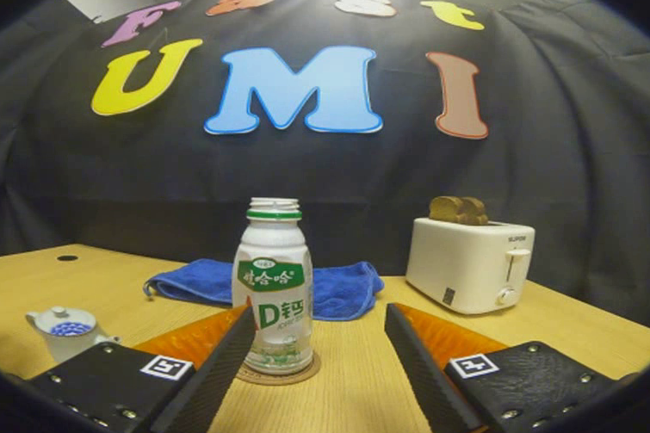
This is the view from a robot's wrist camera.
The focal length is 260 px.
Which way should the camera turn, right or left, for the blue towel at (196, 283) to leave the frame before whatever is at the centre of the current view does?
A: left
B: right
B

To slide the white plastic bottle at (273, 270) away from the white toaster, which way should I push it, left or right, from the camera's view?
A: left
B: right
A

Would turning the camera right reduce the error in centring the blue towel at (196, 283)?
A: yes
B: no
B

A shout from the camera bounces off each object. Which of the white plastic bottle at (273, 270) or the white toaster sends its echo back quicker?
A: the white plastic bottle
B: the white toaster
A

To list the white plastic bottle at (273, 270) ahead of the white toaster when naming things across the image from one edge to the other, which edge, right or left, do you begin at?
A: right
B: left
B

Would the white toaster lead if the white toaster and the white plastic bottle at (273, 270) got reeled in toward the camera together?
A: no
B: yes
A

